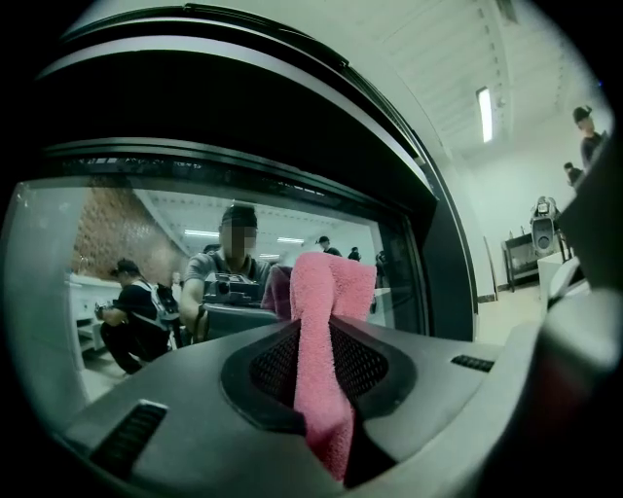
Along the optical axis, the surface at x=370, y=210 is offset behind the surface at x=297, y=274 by 0.167m.
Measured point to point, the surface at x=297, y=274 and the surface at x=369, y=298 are 0.059m apart.
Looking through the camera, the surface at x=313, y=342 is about 0.088m away.
